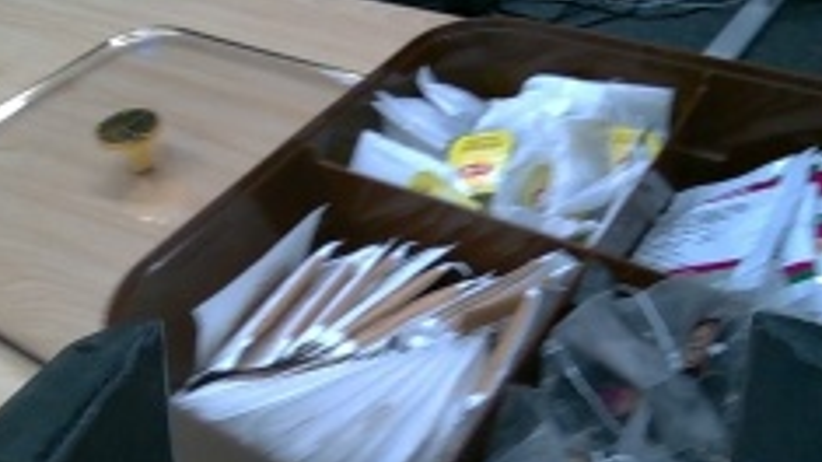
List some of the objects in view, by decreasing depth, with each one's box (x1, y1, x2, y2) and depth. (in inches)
1. small gold capsule: [98, 108, 161, 172]; 15.2 in
2. clear plastic packet: [546, 276, 752, 430]; 8.9 in

